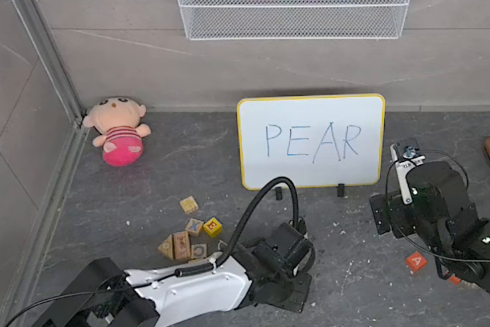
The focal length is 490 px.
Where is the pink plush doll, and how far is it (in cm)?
(117, 122), 111.8 cm
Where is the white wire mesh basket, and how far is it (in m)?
(212, 4), 0.956 m
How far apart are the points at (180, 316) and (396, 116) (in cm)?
84.5
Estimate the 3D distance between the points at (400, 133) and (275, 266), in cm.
60.6
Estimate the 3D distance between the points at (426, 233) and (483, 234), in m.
0.08
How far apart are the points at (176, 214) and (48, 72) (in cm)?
46.0
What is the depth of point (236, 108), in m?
0.97
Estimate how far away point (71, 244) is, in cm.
99.5
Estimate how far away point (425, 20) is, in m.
1.07
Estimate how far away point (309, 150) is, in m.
1.03
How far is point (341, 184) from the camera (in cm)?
105.5
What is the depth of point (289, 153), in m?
1.03
